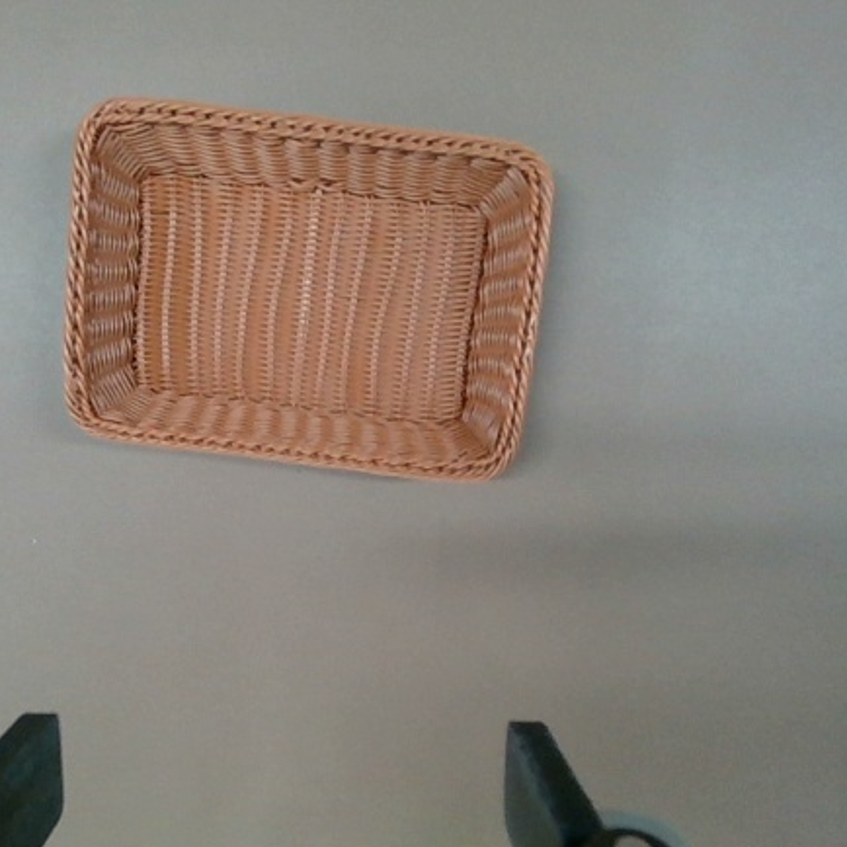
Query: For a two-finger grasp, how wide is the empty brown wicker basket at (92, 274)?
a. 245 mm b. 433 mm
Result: a
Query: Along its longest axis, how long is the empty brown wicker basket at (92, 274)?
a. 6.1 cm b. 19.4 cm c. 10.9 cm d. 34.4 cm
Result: d
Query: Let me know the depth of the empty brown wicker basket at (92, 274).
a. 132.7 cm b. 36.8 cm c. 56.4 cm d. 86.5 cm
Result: c
